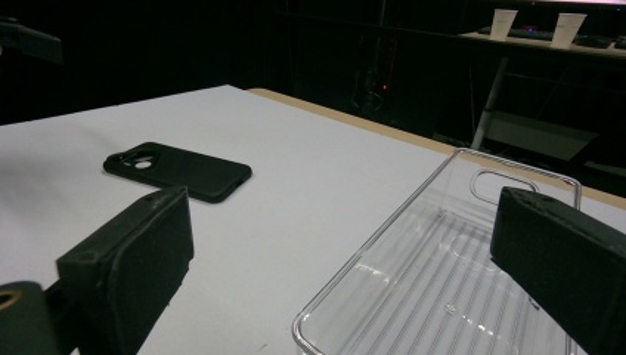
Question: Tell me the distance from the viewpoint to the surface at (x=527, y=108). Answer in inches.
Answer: 66

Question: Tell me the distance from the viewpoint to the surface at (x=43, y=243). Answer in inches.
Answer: 11

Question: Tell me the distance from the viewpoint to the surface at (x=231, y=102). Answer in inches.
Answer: 24

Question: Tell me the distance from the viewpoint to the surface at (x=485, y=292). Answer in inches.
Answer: 10

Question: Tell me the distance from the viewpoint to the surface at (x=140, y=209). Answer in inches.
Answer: 3

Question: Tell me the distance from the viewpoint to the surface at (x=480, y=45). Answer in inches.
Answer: 40

